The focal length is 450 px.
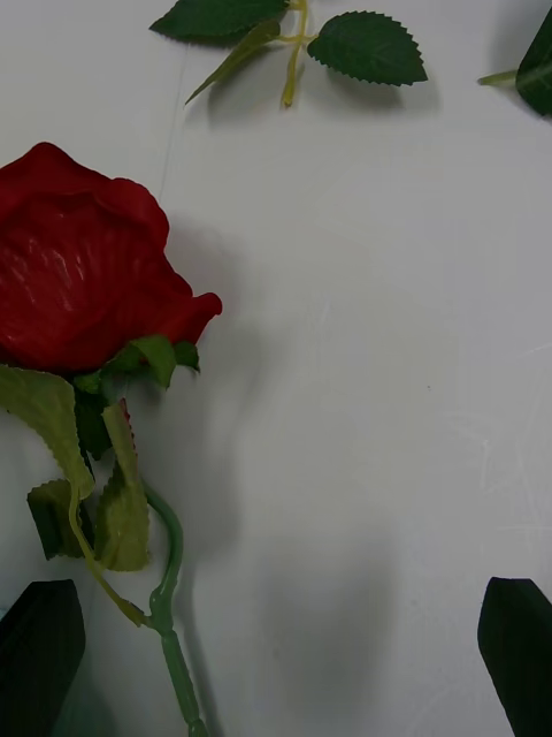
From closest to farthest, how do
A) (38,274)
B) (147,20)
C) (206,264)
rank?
(38,274)
(206,264)
(147,20)

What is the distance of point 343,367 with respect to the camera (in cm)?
16.3

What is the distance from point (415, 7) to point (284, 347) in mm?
144

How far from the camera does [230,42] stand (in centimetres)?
18.8

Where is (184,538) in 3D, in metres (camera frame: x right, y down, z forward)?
(-0.031, 0.061, 0.165)

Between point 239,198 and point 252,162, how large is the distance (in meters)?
0.016

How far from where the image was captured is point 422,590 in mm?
148

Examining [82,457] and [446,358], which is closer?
[82,457]

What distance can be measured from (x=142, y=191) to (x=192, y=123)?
0.216 feet

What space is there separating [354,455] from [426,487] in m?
0.026

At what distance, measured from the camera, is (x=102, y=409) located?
0.453 ft

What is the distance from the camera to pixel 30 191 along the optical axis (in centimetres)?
12.1

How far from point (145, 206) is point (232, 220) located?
4.6cm

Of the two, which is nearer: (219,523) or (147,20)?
(219,523)

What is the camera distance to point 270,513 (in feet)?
0.526

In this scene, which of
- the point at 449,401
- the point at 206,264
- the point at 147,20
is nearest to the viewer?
the point at 449,401

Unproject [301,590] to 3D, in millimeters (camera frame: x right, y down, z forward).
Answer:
(11, 76, 155)

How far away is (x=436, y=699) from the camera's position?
14.3cm

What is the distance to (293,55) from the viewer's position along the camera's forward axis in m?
0.181

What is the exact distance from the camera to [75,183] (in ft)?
0.411

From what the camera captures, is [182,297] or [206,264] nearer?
[182,297]

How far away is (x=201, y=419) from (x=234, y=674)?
8.9cm

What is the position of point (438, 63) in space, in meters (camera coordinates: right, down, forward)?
(0.065, -0.118, 0.172)
